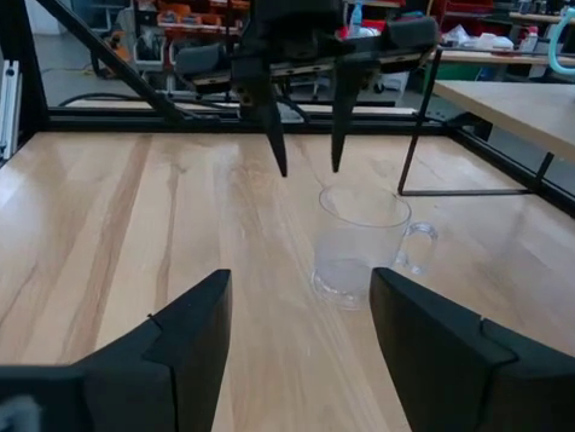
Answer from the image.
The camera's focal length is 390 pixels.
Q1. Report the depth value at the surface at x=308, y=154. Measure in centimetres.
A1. 61.5 cm

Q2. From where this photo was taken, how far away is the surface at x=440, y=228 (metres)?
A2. 0.457 m

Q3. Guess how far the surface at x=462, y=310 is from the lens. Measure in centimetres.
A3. 8.0 cm

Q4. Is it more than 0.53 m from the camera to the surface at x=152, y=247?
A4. no

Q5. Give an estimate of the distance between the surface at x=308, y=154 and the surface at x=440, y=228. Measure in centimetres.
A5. 23.9 cm

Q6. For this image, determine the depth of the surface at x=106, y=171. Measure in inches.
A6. 19.8 in

